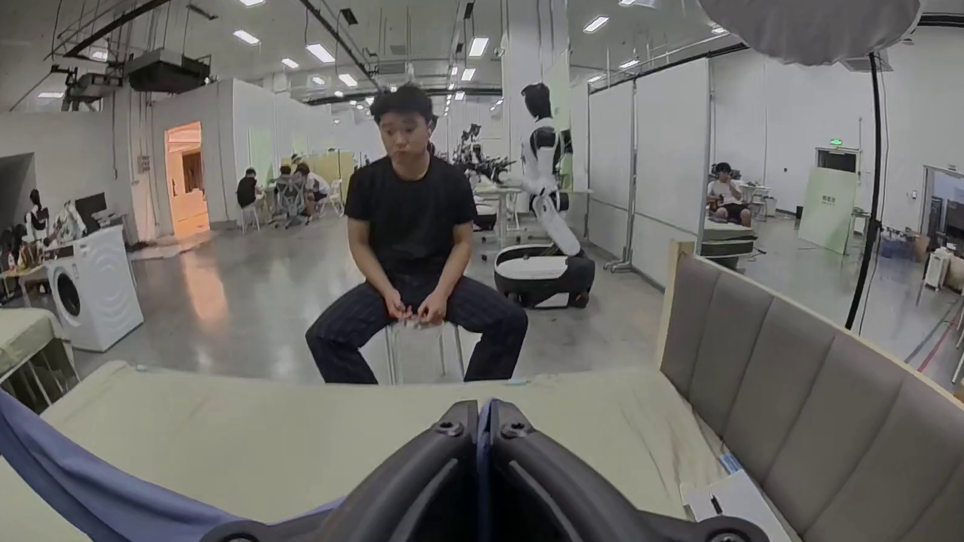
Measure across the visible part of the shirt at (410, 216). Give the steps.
Actual size ≈ 47.3 cm
Endpoints: (350, 216), (474, 216)
Apparent size = 474 − 350 = 124 px
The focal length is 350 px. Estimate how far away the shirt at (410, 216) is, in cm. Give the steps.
Distance = focal length × actual size / apparent size = 350 × 47.3 / 124 = 133.5 cm
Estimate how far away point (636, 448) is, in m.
0.611
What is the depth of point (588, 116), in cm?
371.7
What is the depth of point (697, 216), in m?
2.090
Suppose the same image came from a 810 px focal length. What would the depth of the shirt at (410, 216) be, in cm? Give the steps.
Distance = focal length × actual size / apparent size = 810 × 47.3 / 124 = 309.0 cm
